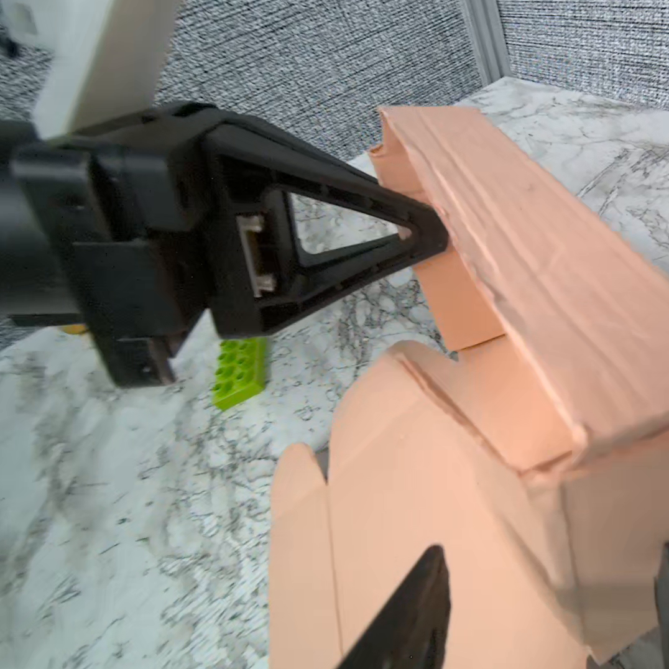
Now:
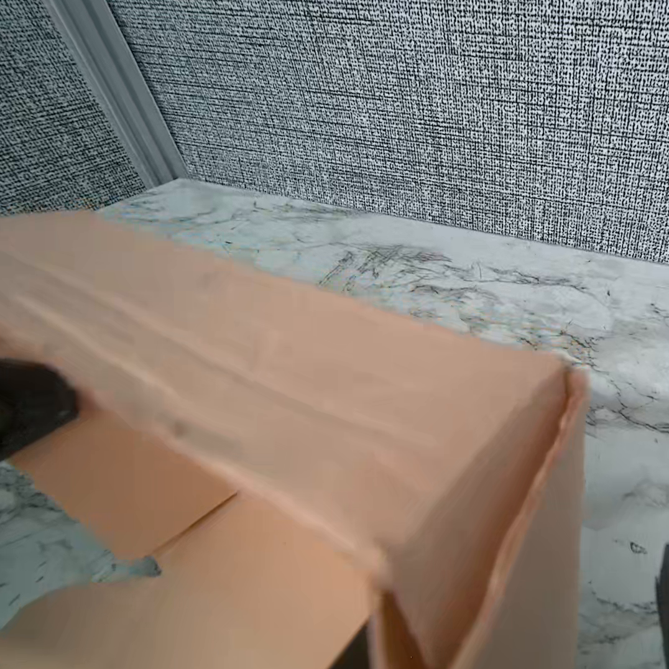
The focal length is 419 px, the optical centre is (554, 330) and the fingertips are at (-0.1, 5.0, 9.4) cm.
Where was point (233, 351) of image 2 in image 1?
[533, 252]
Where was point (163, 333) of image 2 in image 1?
[499, 224]
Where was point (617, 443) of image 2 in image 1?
out of view
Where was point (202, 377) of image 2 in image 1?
[513, 265]
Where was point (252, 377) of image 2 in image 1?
[540, 277]
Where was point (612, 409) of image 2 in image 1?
out of view
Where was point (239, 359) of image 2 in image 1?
[535, 260]
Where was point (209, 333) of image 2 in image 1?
[522, 232]
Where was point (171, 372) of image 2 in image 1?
[499, 255]
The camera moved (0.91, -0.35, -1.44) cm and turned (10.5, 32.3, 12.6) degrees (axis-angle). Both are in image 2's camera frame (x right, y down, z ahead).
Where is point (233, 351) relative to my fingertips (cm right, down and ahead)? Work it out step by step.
Match in image 1: (533, 252)
Lens distortion: small, but non-square pixels can throw off triangulation
Depth by eye ≈ 8.2 cm
Right of the camera = (x - centre x) × depth / focal length = (233 - 554) × 8.2 / 419 = -6.3 cm
Down from the camera = (y - centre y) × depth / focal length = (351 - 330) × 8.2 / 419 = 0.4 cm
From the fingertips = (right, down, depth) - fingertips = (-6.3, 0.4, 8.2) - (-0.1, 5.0, 9.4) = (-6.2, -4.6, -1.2) cm
Is that point where the fingertips would close? no
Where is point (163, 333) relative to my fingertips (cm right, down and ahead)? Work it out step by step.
Match in image 1: (499, 224)
Lens distortion: small, but non-square pixels can throw off triangulation
Depth by eye ≈ 8.7 cm
Right of the camera = (x - centre x) × depth / focal length = (163 - 554) × 8.7 / 419 = -8.1 cm
Down from the camera = (y - centre y) × depth / focal length = (333 - 330) × 8.7 / 419 = 0.1 cm
From the fingertips = (right, down, depth) - fingertips = (-8.1, 0.1, 8.7) - (-0.1, 5.0, 9.4) = (-8.0, -4.9, -0.7) cm
Is that point where the fingertips would close? no
